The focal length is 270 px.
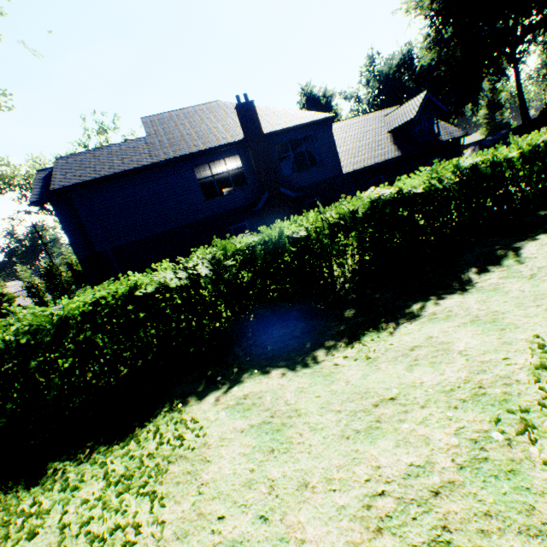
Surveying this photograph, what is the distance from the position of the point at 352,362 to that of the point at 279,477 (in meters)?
2.39

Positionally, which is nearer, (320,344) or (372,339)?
(372,339)

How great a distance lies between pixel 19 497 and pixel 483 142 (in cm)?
4089

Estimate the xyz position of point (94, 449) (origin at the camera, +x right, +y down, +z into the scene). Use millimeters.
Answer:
(-2946, 2904, 4500)

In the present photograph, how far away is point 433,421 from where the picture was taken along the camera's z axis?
3.24 m

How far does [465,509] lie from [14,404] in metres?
8.12

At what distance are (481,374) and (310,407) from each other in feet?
7.62

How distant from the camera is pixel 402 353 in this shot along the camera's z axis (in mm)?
4652

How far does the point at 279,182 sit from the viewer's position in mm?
16672

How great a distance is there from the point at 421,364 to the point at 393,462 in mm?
1755

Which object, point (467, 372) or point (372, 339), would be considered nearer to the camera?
point (467, 372)

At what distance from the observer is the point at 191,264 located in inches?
251

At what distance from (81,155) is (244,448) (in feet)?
60.0

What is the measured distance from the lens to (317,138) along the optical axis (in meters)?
17.0

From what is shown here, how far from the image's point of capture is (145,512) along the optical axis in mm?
3119

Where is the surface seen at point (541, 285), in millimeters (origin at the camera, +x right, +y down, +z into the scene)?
(5159, 239, 5266)

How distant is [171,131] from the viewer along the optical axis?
16.9 meters

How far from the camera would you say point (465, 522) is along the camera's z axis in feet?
7.55

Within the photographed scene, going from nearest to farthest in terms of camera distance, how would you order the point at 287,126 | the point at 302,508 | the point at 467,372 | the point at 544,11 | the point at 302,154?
the point at 302,508 → the point at 467,372 → the point at 287,126 → the point at 302,154 → the point at 544,11

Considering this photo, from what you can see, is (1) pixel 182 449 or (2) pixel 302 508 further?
(1) pixel 182 449

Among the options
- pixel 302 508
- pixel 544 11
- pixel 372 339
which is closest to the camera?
pixel 302 508

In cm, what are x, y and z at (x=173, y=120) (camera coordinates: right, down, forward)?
(-663, -1012, 1805)

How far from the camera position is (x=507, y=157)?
852 cm
